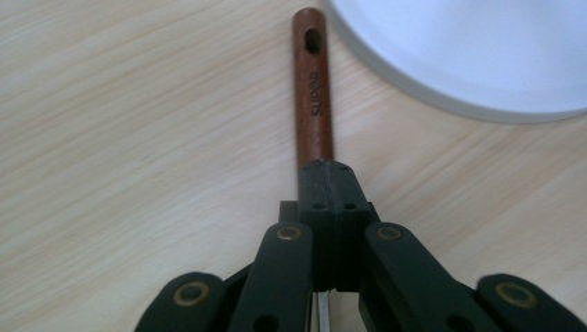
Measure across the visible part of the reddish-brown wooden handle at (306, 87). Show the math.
Actual size: about 1.7 cm
Opposite edges: (294, 88), (329, 86)
Size in pixels = sqrt((329 - 294)^2 + (88 - 86)^2) = 35 px
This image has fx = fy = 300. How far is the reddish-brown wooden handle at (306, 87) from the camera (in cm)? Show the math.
Distance from the camera = focal length * actual size / size in pixels = 300 * 1.7 / 35 = 14.6 cm
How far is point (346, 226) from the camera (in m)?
0.08
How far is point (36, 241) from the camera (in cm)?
13.8
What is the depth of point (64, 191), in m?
0.14
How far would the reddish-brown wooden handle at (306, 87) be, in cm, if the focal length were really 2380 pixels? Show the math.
Distance from the camera = focal length * actual size / size in pixels = 2380 * 1.7 / 35 = 115.6 cm
